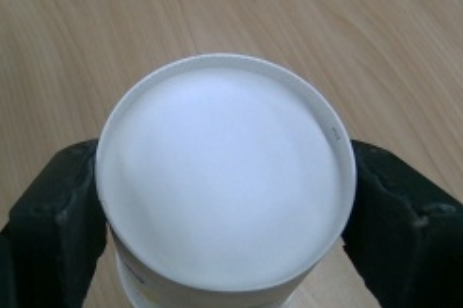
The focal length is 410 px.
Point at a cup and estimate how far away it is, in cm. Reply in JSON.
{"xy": [227, 178], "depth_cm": 8.7}
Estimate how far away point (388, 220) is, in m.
0.077
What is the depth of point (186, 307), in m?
0.086
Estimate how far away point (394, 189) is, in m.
0.077
